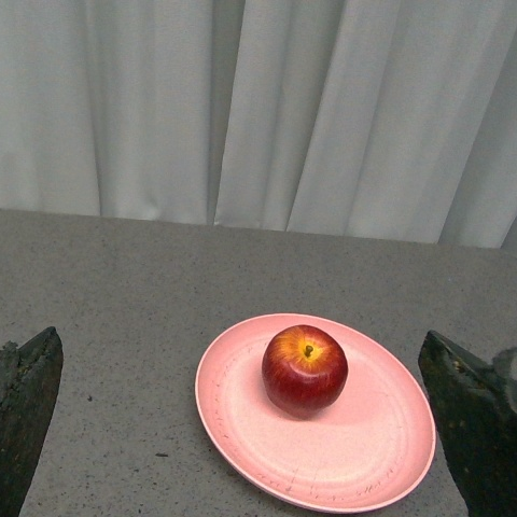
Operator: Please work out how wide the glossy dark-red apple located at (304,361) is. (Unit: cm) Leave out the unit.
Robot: 7.7
